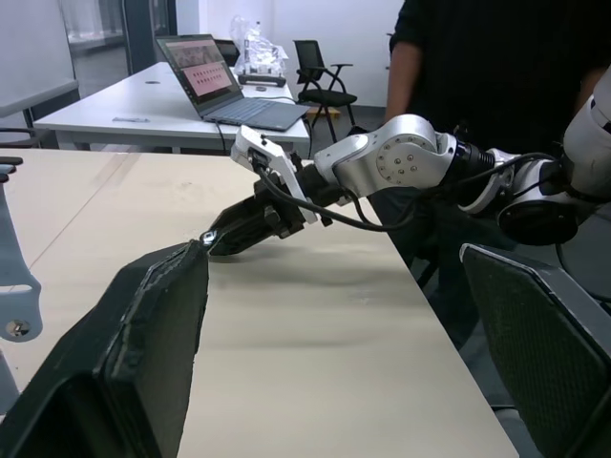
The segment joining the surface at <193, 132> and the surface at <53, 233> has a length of 51.7 cm.
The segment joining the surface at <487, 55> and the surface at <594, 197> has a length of 72.0 cm.
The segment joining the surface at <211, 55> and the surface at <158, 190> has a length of 72.4 cm.
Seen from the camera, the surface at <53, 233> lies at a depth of 42.9 cm.
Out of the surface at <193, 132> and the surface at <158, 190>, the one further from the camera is the surface at <193, 132>.
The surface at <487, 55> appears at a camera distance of 89.6 cm.
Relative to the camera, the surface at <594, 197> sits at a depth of 32.2 cm.
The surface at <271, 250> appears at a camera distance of 43.1 cm.
